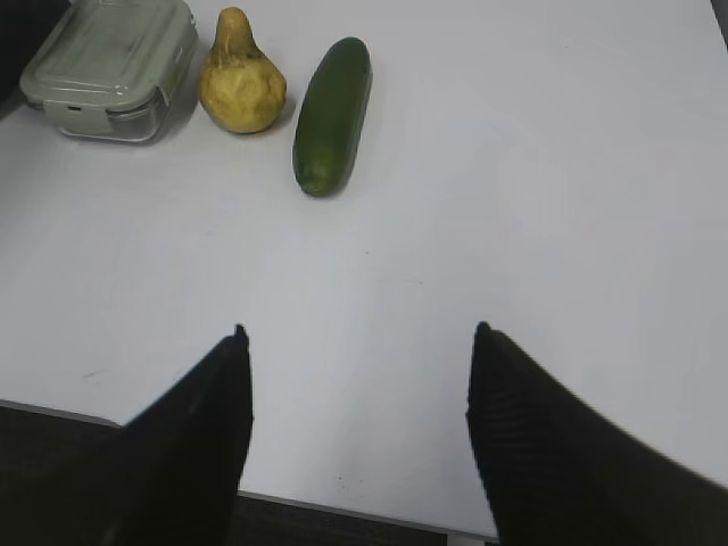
Operator: need width of the cucumber
(Unit: inches) A rough figure will do. Digits only.
Robot: 2
Operator: I'm wondering whether the pear is less wide than 1 inch. True or false?
Robot: False.
Operator: How far do you reckon the cucumber located at [332, 112] is from the pear located at [241, 80] (inches)? A rough figure will do. Digits only.
Robot: 3
Operator: Quick one: depth of the cucumber (inches)? A rough figure will do. Digits only.
Robot: 17
Operator: How far from the camera would you say the lunch box is (inches)? A rough figure will do. Digits only.
Robot: 16
